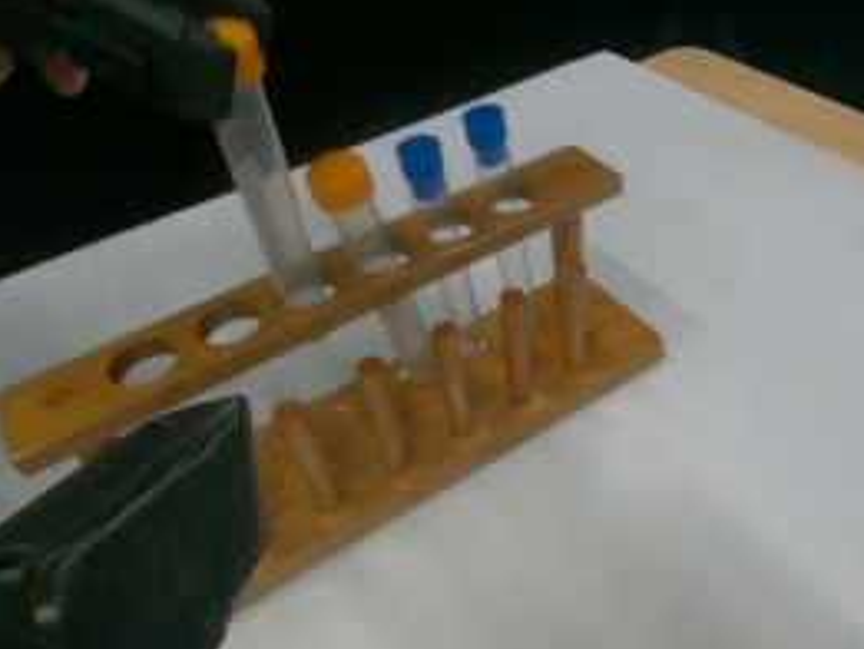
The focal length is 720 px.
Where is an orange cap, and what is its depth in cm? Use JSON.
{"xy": [339, 177], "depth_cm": 23.5}
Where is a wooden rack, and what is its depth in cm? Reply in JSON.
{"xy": [362, 448], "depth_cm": 29.8}
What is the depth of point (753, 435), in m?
0.310
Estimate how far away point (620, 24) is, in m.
1.472
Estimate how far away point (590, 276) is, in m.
0.391
